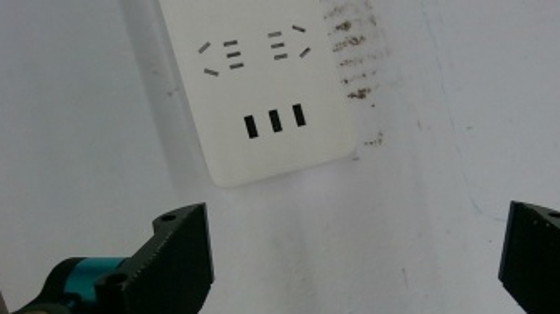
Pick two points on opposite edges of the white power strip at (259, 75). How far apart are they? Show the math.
Physical size ~ 8.4 cm
Opposite edges: (187, 96), (332, 56)
Size in pixels = sqrt((332 - 187)**2 + (96 - 56)**2) = 150 px
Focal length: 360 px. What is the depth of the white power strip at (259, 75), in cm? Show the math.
Depth = focal length * physical size / size in pixels = 360 * 8.4 / 150 = 20.2 cm
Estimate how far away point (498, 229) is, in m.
0.263
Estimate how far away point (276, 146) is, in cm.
20.3
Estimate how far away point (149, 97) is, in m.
0.216
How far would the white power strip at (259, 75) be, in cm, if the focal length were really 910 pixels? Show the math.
Depth = focal length * physical size / size in pixels = 910 * 8.4 / 150 = 51.0 cm
